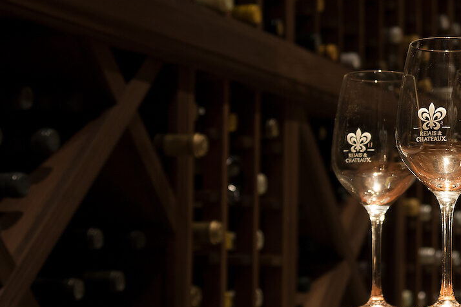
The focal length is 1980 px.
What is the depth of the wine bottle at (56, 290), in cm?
237.7
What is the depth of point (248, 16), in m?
2.831
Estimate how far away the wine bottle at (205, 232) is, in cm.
262.9
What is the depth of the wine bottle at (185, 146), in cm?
251.4
